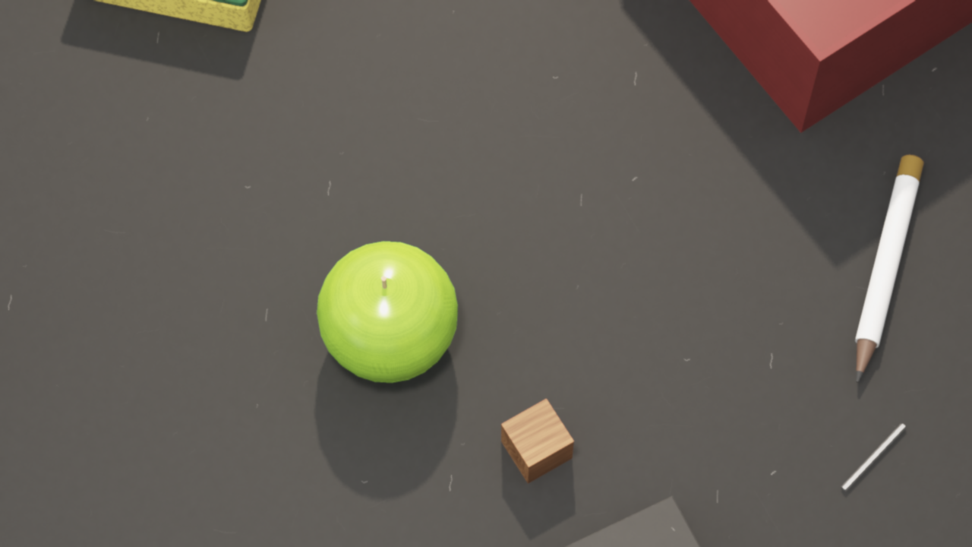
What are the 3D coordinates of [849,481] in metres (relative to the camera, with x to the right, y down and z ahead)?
(0.180, 0.103, 1.146)

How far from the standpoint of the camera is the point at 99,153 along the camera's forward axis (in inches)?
48.17

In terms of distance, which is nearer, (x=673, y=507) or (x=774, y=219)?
(x=673, y=507)

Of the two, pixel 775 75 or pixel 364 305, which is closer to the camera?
pixel 364 305

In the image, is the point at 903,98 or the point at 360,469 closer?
the point at 360,469

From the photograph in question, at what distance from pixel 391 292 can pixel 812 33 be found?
11.44 inches

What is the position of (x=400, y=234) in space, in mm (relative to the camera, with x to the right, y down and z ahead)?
(-45, -20, 1204)

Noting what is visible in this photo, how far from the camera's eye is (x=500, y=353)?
3.862 feet

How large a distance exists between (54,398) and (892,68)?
47.3 cm

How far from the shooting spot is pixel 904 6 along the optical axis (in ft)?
3.827

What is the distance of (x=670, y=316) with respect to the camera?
1185 mm

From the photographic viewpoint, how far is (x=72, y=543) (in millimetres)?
1138

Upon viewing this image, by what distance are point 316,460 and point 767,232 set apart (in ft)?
0.863

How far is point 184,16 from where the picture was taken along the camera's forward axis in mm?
1251

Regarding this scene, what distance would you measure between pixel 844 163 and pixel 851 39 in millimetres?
85

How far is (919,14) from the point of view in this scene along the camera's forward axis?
1189 millimetres

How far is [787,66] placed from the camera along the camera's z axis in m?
1.193

